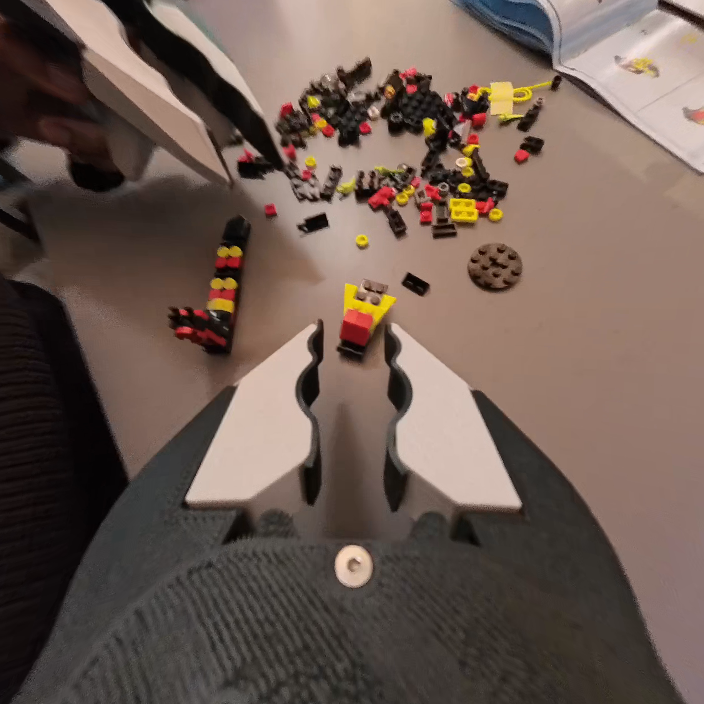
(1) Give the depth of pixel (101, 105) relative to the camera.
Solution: 15.0 cm.
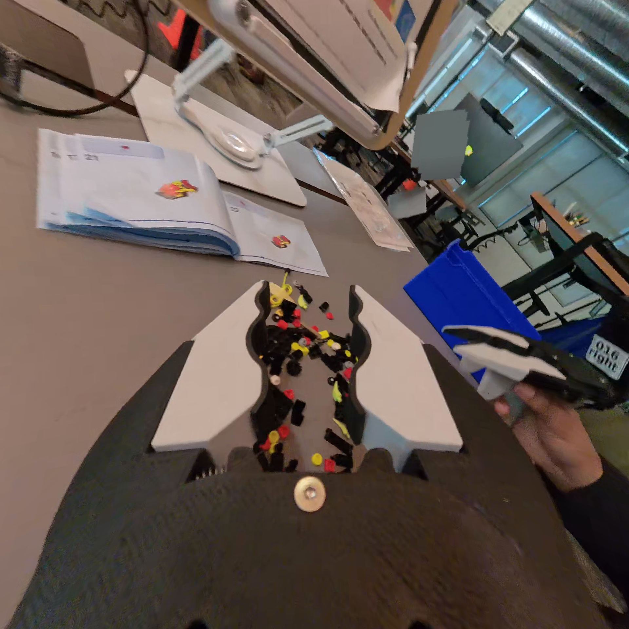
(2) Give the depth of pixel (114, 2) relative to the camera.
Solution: 194.8 cm.
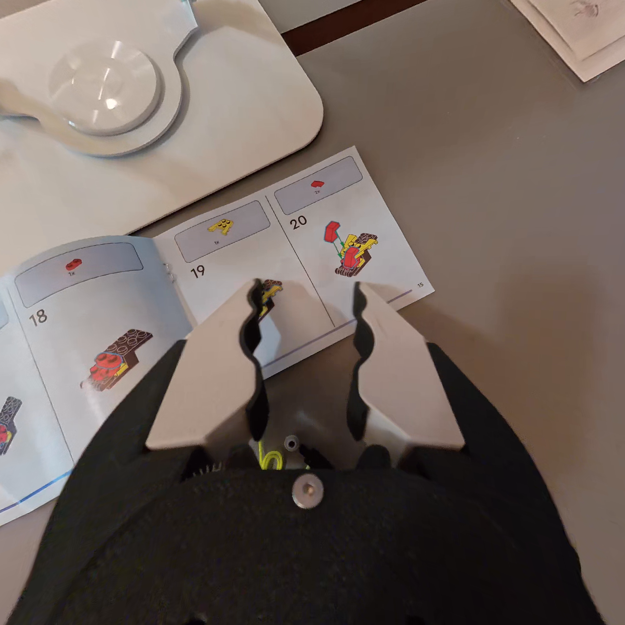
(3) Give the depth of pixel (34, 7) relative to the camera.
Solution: 16.6 cm.
